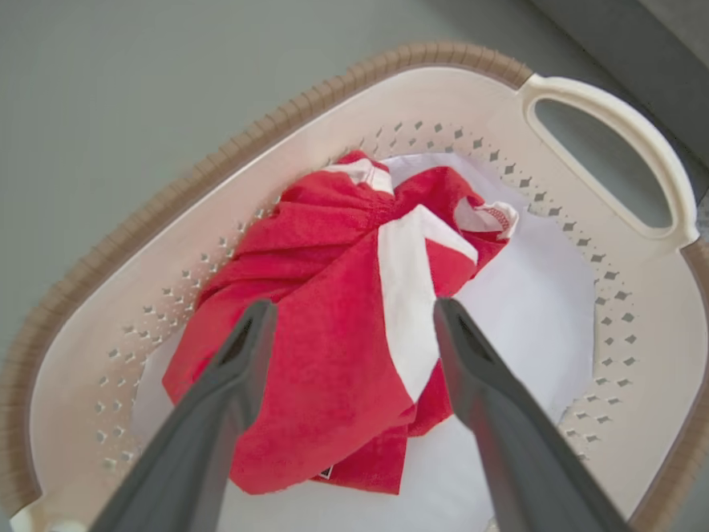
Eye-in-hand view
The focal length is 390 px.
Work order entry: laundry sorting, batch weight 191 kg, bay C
Operator: Next, the distance between the spot at (390, 186) and the red garment at (330, 374). Give it in centimeters. Digits only.
Robot: 10.9
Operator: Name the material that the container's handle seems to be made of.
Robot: The handle seems to be made of plastic.
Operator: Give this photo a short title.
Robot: Red garment in a basket
Operator: How much distance separates the camera from the basket at (604, 108)? Give it in centimeters. Digits only.
Robot: 18.5
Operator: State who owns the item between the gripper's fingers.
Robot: Can't tell from the photo
Operator: Quick check: how far is the spot at (155, 475) from the basket at (604, 108)? Give it in centimeters. Digits only.
Robot: 22.3
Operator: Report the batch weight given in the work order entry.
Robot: The batch weight is 191 kg.
